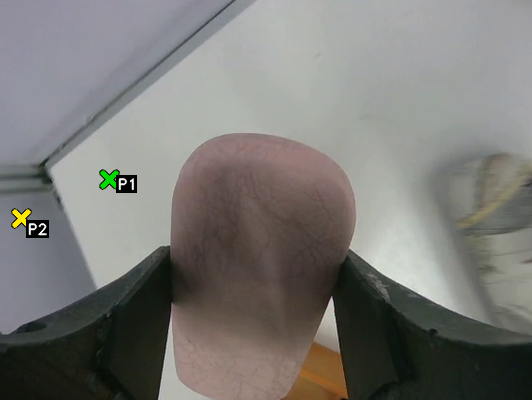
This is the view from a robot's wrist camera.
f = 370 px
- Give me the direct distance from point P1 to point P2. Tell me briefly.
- My estimate is 156 mm.
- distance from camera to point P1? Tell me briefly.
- 441 mm from the camera.
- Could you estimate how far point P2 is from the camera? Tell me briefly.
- 487 mm from the camera.
